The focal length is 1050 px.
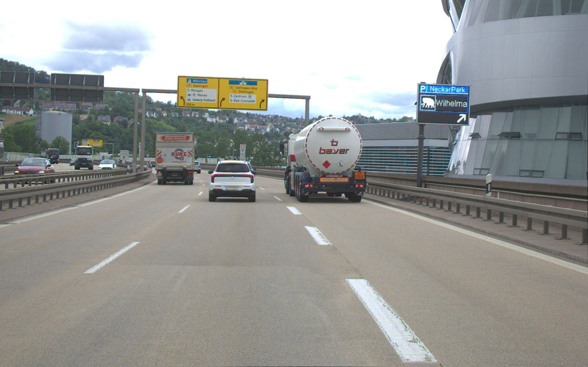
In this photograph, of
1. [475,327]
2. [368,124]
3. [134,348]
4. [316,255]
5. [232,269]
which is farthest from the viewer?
[368,124]

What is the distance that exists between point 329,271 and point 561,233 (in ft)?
29.4

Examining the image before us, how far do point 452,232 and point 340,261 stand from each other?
784 centimetres

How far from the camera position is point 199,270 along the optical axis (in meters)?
14.9

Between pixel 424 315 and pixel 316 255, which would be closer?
pixel 424 315

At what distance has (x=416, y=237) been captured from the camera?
71.5 ft

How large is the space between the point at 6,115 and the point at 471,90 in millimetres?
29619

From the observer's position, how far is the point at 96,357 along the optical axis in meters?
8.22

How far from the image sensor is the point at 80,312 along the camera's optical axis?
35.0 feet

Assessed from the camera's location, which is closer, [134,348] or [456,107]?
[134,348]

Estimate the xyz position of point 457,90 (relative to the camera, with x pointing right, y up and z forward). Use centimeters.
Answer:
(657, 352, 4171)

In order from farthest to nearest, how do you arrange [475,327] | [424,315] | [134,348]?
[424,315] → [475,327] → [134,348]

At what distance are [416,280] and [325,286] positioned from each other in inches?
57.1

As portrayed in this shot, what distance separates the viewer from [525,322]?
10280 millimetres

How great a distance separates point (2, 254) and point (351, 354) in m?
9.76

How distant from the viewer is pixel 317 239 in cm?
2099

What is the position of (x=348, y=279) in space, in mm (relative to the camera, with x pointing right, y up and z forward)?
(753, -1321, 13991)

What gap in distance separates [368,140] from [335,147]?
4.31 feet

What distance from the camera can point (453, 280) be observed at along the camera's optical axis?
45.5ft

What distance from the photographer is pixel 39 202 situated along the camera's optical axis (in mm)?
33578

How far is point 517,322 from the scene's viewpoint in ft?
33.6

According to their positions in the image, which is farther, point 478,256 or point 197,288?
point 478,256

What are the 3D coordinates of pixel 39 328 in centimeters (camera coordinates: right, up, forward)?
(-230, -135, 959)
